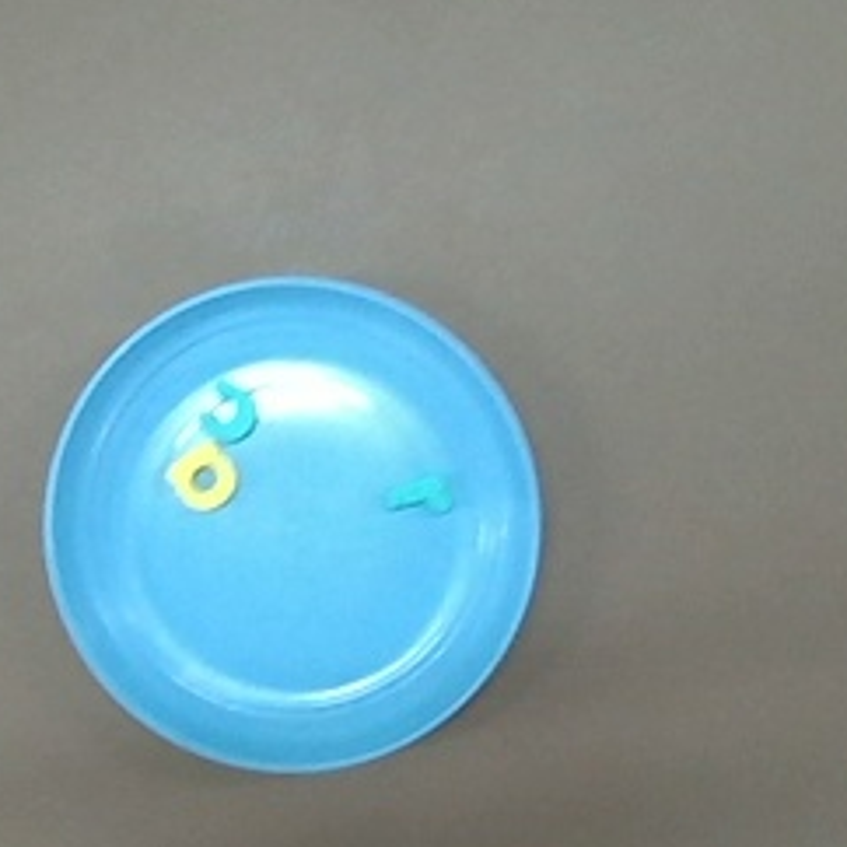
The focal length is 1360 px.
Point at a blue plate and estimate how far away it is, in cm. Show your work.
Pixel: (295, 488)
Edges: (47, 526), (537, 526)
Apparent size = 537 - 47 = 490 px
Physical size: about 19.6 cm
Depth = focal length * physical size / apparent size = 1360 * 19.6 / 490 = 54.4 cm
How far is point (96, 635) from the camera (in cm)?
55.1
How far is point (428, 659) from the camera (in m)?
0.560
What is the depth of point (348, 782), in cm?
58.0
